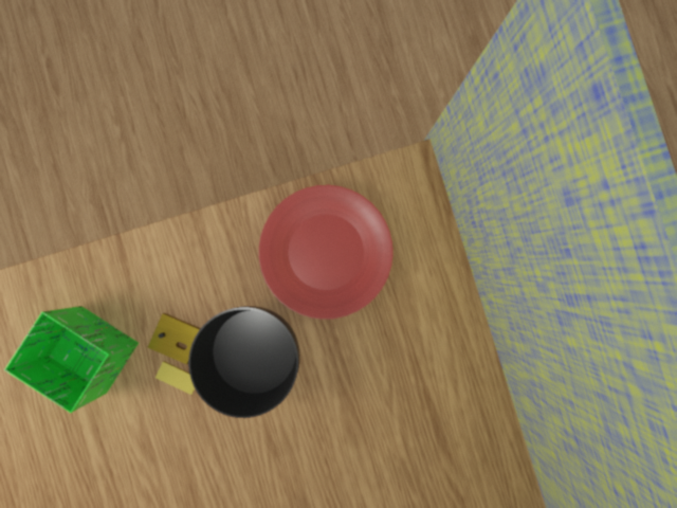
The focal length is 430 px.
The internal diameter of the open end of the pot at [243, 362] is 0.171 meters.
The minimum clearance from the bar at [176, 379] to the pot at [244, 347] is 0.032 meters.
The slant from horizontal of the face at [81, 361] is 0 degrees.
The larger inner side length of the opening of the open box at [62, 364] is 0.124 meters.
